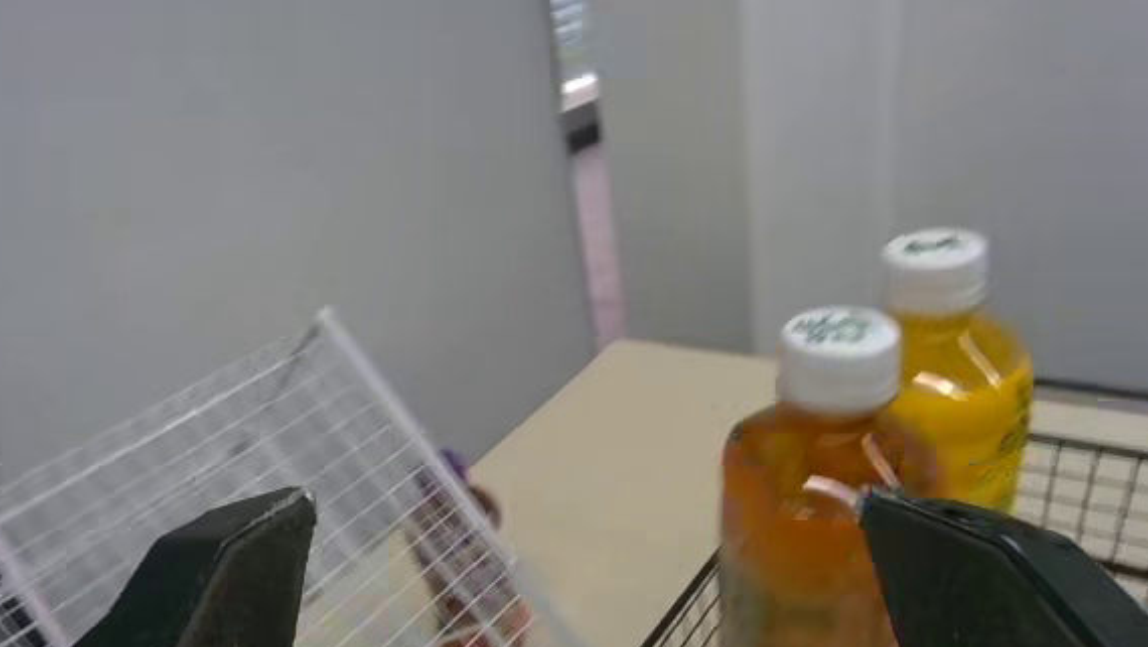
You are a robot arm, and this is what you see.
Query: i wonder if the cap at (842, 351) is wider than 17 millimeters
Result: Yes.
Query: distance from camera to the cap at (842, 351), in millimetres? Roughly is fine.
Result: 198 millimeters.
